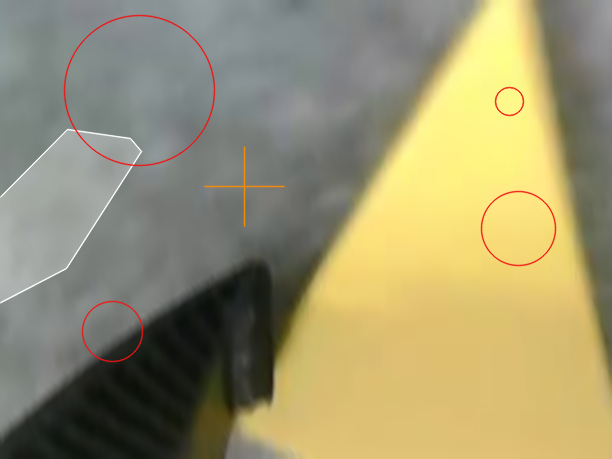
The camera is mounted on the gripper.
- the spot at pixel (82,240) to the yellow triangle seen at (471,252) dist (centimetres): 5
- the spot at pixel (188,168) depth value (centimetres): 11
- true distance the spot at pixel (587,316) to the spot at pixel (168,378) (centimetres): 5
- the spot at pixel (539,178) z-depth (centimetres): 10
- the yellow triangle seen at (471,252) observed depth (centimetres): 11
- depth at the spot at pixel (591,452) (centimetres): 12
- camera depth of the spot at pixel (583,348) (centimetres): 11
